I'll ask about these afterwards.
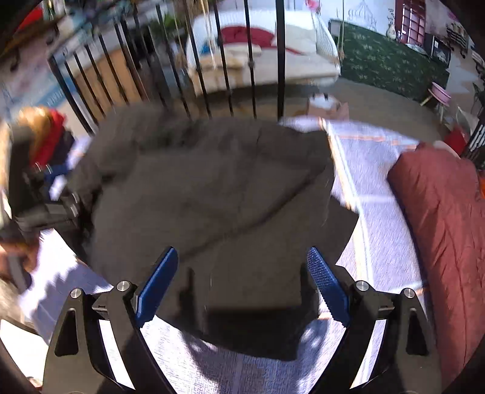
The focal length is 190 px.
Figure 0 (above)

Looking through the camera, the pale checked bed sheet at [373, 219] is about 22.8 centimetres away.
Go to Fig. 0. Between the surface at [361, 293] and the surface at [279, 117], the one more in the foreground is the surface at [361, 293].
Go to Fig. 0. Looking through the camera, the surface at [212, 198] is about 20.9 centimetres away.
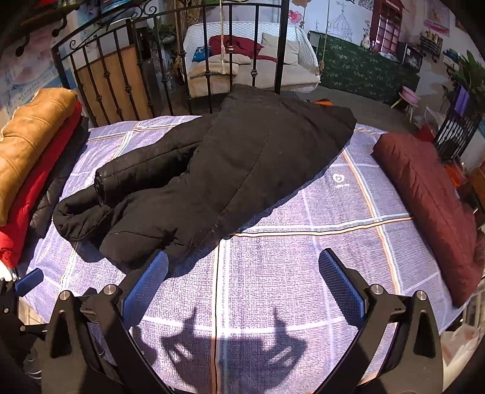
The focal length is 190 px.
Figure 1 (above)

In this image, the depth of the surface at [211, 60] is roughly 118.5 centimetres.
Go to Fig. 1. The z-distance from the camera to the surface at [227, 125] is 27.5 centimetres.
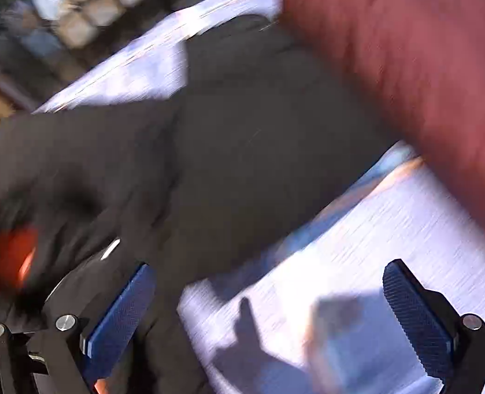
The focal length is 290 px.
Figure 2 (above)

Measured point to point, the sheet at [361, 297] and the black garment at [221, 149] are 15.2 centimetres apart.
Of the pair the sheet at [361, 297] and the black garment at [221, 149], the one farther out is the black garment.
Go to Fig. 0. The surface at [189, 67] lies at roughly 104.5 centimetres from the camera.
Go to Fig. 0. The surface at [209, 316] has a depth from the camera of 15.8 centimetres.
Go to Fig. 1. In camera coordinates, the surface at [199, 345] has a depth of 18.0 centimetres.
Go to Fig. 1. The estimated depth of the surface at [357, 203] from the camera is 30.3 centimetres.
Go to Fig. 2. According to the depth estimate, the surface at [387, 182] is 18.3 centimetres from the camera.
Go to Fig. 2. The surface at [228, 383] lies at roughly 16.4 centimetres from the camera.
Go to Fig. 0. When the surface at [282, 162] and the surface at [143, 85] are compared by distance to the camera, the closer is the surface at [282, 162].
